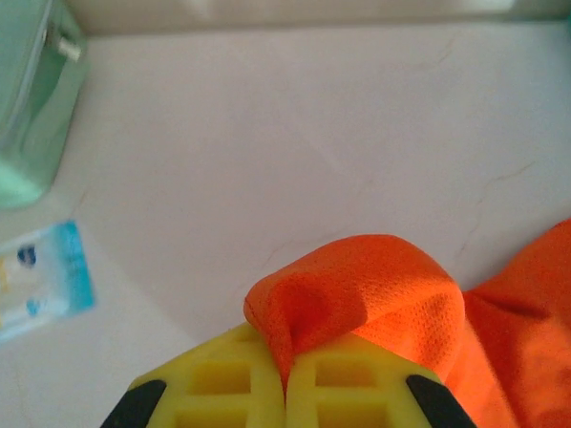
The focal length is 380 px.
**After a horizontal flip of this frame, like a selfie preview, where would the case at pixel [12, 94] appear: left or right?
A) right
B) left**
A

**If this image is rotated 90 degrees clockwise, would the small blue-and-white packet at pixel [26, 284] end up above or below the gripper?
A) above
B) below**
A

